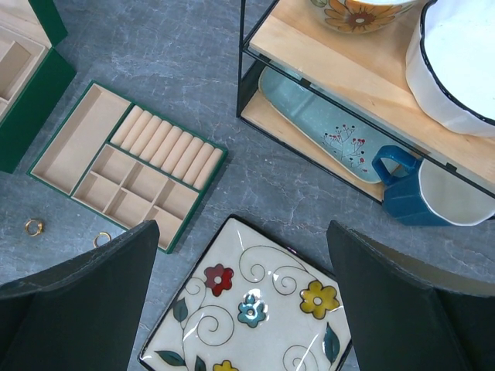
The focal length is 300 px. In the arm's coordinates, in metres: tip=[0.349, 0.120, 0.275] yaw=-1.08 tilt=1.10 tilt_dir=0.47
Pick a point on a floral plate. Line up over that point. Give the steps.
Floral plate: pixel (267, 336)
Going straight down, the gripper lands at: (238, 246)
Offset right in the image ≈ 0.035 m
Offset up in the image ≈ -0.110 m
Image right, in the arm's axes = (cos(yaw), sin(yaw)) = (cos(-1.08), sin(-1.08)) = (0.471, -0.882)
Image up, in the arm's axes = (-sin(yaw), cos(yaw)) = (0.882, 0.471)
Move = offset right × image right + offset up × image up = 0.035 × (0.471, -0.882) + (-0.110) × (0.882, 0.471) = (-0.081, -0.083) m
Target = tip + move = (0.349, 0.120) + (-0.081, -0.083) = (0.268, 0.037) m
Distance to move = √((-0.081)² + (-0.083)²) = 0.116 m
Lined up to begin with (within 0.02 m)? 0.116 ≥ 0.02, so no
